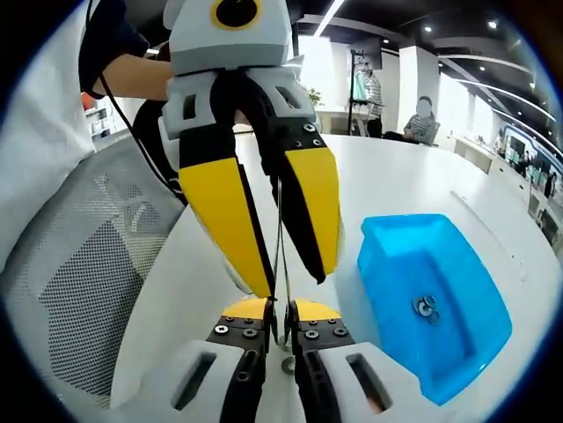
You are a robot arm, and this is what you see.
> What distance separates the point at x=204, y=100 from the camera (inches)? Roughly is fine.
3 inches
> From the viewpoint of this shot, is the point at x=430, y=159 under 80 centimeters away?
Yes
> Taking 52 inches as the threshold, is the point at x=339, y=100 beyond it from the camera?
Yes
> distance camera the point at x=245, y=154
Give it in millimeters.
486 millimeters
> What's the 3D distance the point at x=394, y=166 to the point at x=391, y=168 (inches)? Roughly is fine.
1 inch
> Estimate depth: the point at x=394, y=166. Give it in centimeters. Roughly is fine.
41 centimeters
